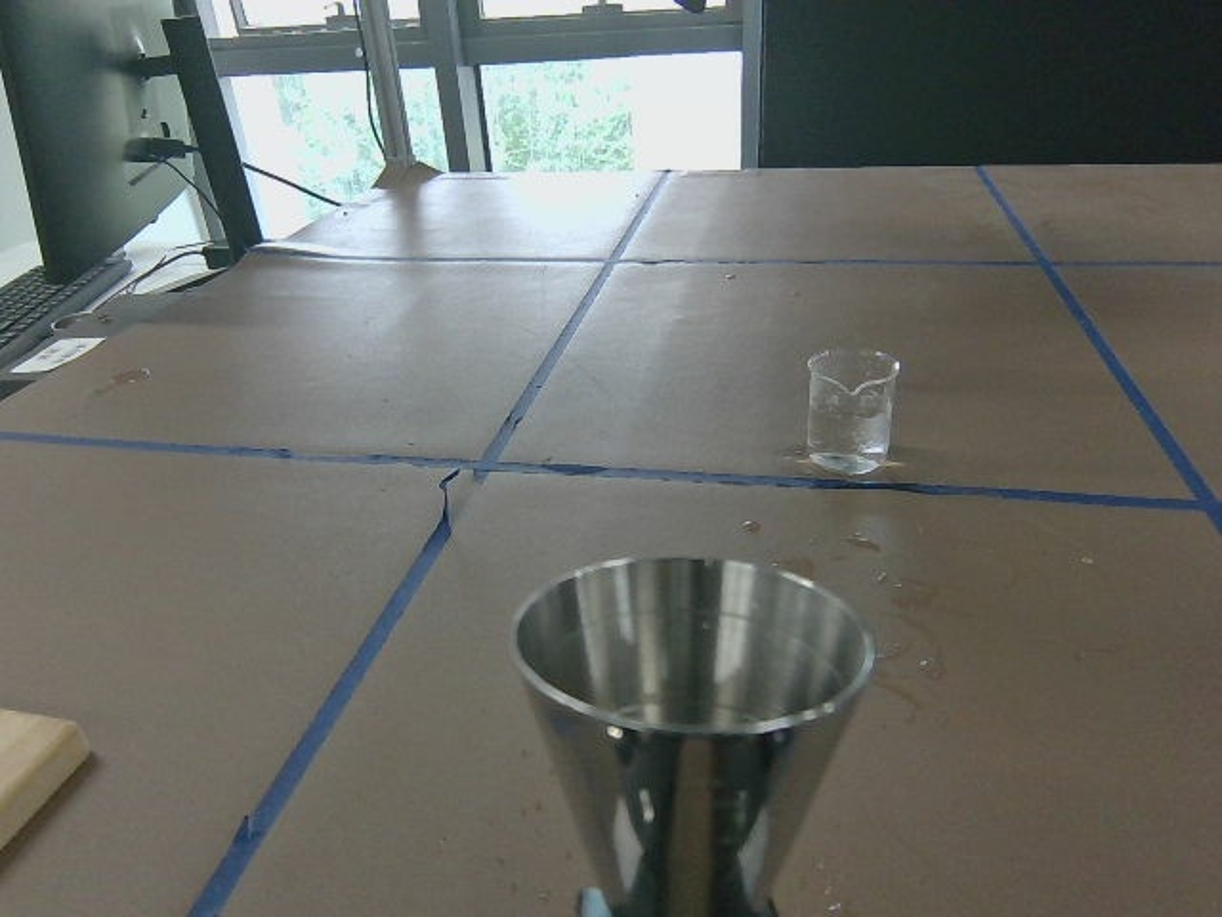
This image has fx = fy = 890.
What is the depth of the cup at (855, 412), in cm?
48.8
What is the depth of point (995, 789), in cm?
31.9
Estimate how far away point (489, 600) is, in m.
0.43
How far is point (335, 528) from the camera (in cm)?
49.2
